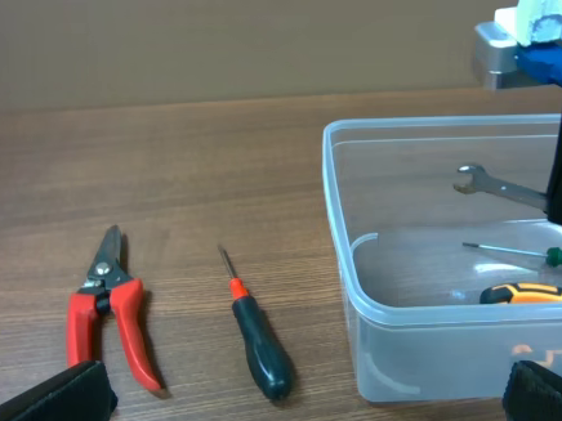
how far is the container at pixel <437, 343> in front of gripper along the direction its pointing 7.9 centimetres
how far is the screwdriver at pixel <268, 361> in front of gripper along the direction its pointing 12.0 centimetres
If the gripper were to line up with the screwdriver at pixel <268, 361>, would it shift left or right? left
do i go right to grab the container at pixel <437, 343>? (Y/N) Y
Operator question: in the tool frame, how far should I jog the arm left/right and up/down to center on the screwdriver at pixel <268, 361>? left by 2.5 centimetres, down by 10.7 centimetres
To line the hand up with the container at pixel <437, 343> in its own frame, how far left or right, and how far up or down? right by 5.8 centimetres, down by 5.7 centimetres
